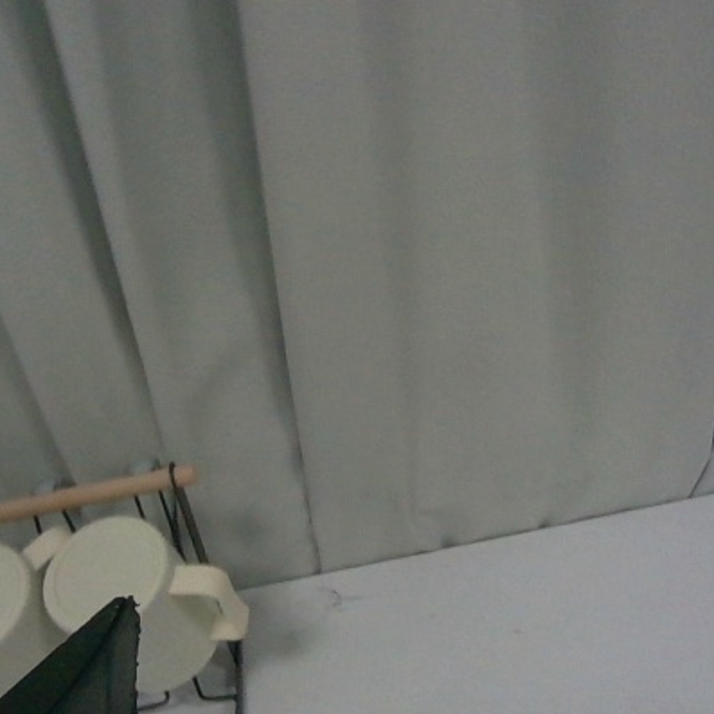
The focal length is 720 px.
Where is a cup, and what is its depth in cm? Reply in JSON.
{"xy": [191, 610], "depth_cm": 43.5}
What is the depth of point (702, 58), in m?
0.422
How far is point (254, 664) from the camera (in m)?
0.547
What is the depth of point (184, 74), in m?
0.399
